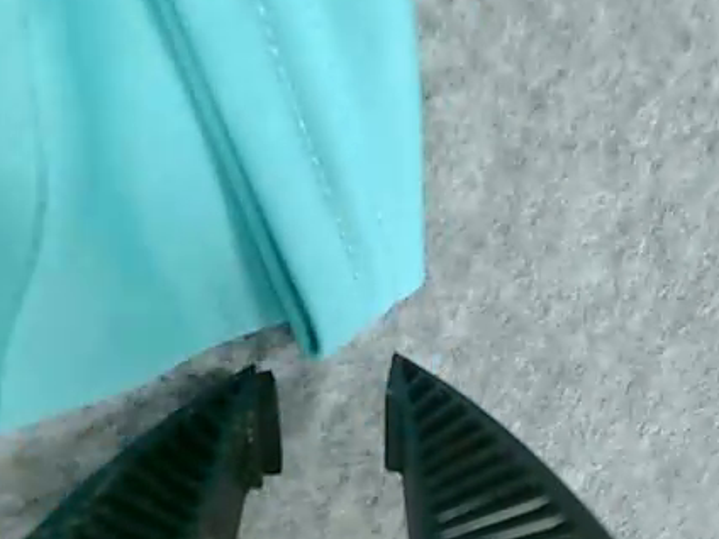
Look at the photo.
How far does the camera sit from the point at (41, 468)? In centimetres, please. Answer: Depth: 11.9 cm.
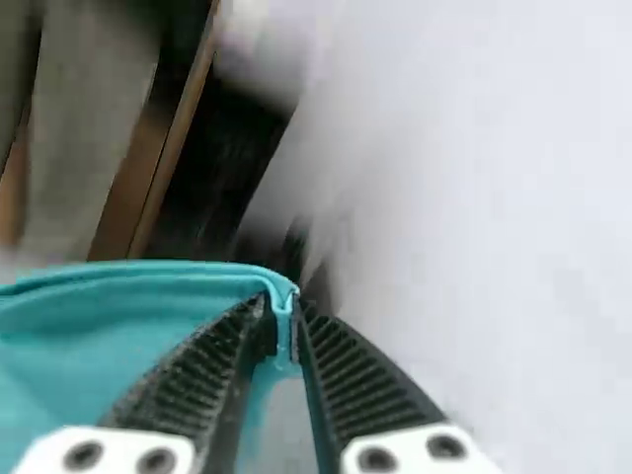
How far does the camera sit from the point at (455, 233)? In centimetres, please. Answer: Depth: 77.4 cm.
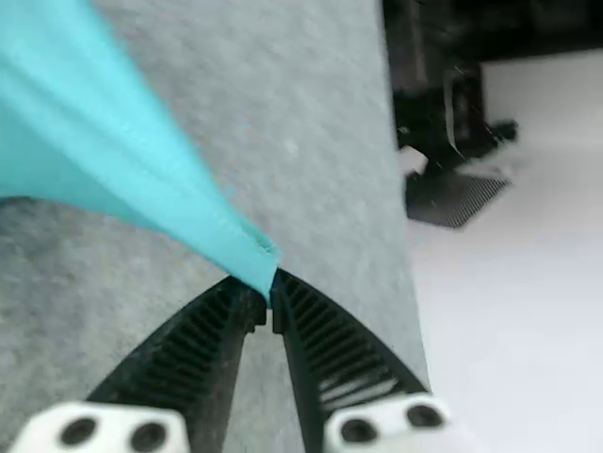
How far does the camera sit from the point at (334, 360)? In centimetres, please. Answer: Depth: 9.4 cm.
